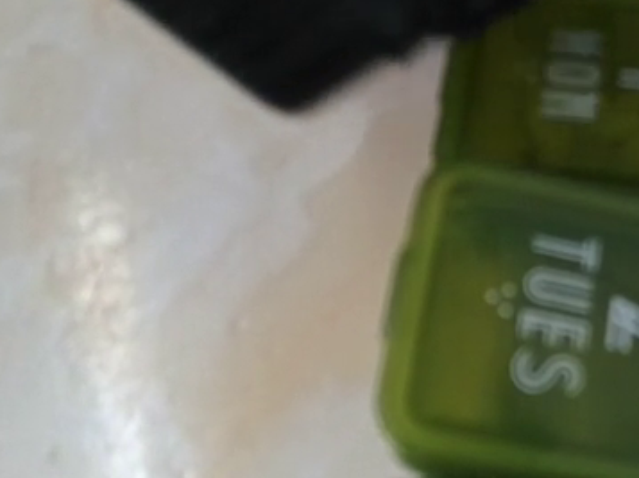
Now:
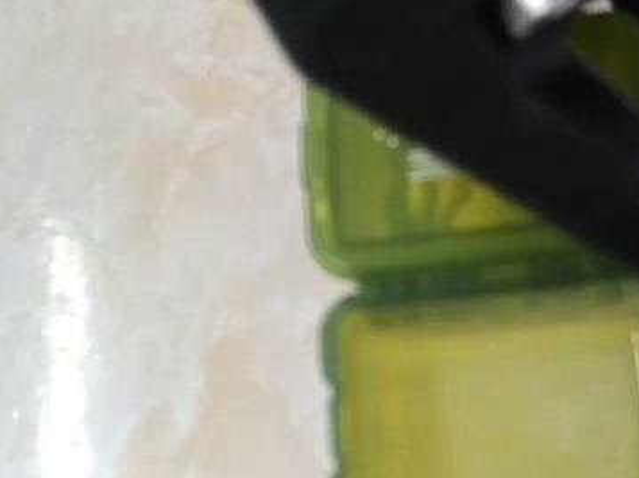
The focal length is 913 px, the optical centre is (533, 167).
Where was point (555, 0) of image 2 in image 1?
out of view
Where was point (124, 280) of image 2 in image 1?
out of view
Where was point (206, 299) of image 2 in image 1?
out of view
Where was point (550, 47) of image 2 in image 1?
moved
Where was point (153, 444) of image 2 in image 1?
out of view
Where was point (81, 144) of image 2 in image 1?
out of view
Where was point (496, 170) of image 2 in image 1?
moved
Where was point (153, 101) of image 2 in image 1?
out of view
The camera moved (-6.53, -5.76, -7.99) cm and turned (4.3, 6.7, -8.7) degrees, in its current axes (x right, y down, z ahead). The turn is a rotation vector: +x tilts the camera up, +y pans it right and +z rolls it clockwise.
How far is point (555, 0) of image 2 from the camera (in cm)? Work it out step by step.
Match in image 1: out of view, so can't triangulate
Depth by eye ≈ 6.7 cm
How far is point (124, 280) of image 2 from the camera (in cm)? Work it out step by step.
Match in image 1: out of view, so can't triangulate
Depth by eye ≈ 20.7 cm
